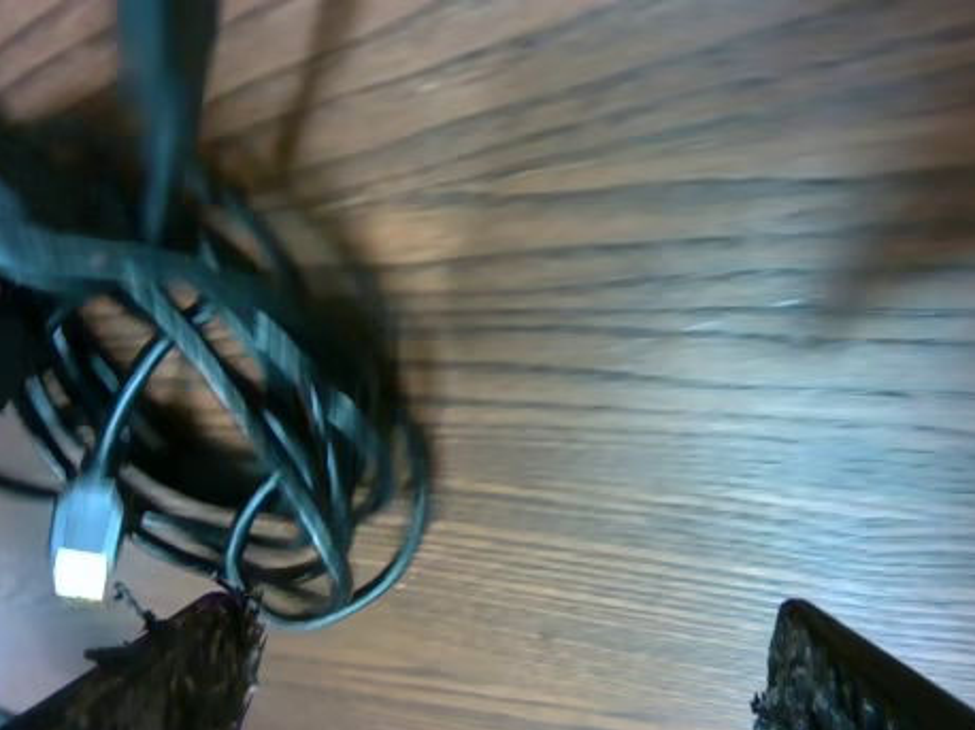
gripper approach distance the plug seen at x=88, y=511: 78mm
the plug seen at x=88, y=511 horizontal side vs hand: Left
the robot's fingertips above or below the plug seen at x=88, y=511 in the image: Below
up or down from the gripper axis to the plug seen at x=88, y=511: Down
